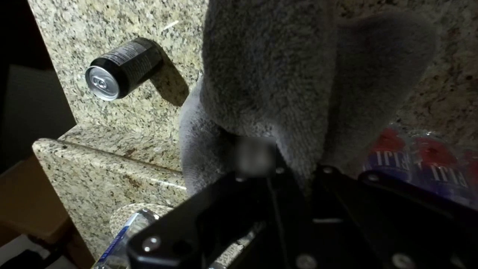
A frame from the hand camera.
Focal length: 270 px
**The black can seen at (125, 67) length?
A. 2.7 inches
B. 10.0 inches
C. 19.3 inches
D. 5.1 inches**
D

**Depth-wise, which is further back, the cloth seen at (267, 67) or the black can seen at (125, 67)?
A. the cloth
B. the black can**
B

